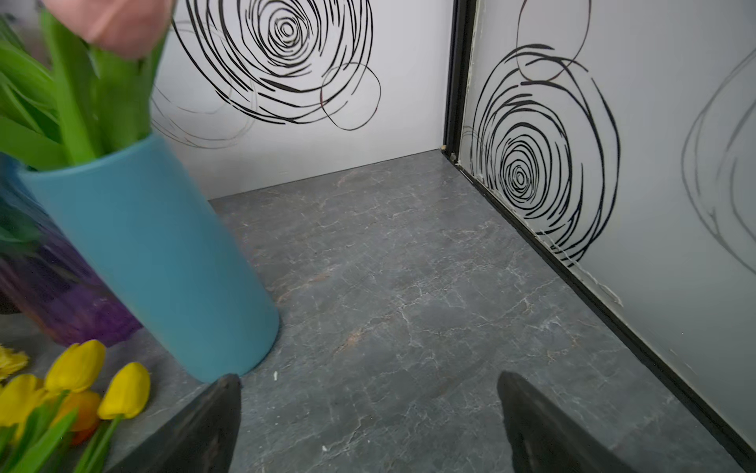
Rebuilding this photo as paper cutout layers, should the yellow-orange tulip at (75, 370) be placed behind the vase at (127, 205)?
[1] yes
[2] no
1

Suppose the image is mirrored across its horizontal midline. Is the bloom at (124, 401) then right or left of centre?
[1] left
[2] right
1

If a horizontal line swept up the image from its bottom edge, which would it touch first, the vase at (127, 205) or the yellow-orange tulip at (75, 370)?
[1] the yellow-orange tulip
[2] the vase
1

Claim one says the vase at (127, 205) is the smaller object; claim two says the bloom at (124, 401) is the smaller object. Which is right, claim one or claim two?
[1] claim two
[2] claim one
1

